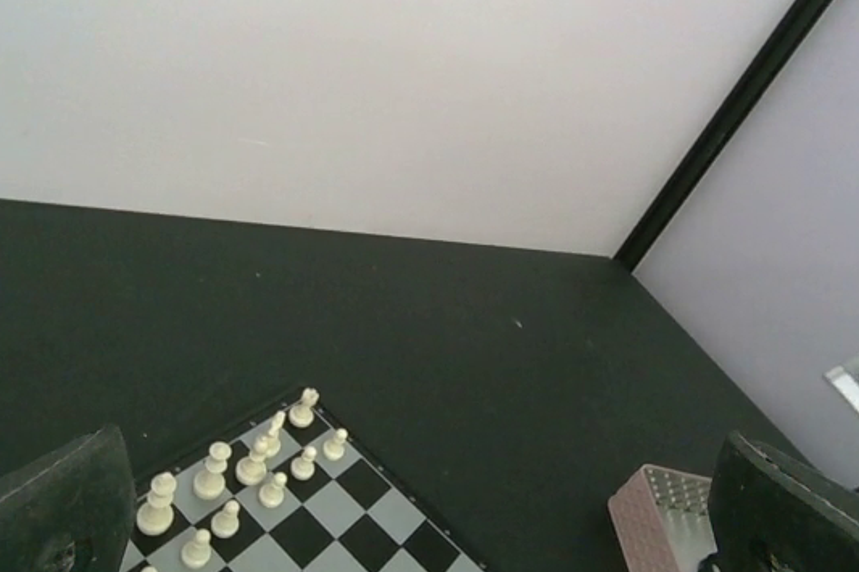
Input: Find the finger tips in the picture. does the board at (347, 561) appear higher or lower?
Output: lower
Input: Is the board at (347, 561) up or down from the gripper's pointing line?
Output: down
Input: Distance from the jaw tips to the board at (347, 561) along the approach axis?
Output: 19.7 cm
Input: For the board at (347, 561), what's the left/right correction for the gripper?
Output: left 4.8 cm
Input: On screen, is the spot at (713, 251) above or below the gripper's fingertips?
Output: above
